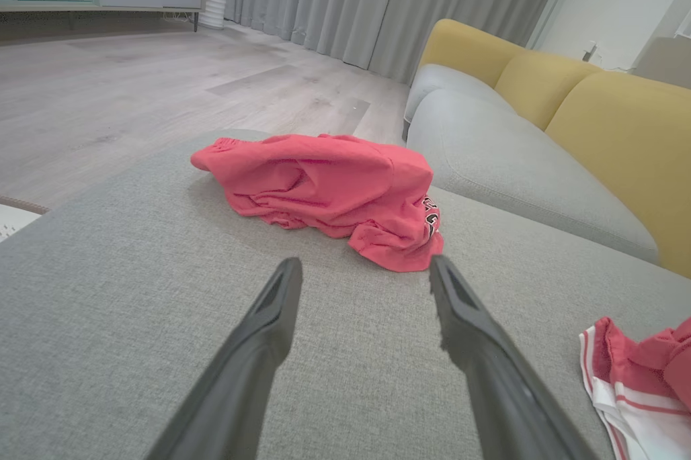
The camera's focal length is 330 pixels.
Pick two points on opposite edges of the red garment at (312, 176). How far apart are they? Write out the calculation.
Real size ≈ 23.4 cm
Opposite edges: (215, 141), (438, 223)
Apparent size = √((438 − 215)² + (223 − 141)²) = 238 px
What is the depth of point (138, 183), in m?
0.303
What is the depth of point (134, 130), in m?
1.082
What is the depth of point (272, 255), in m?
0.259
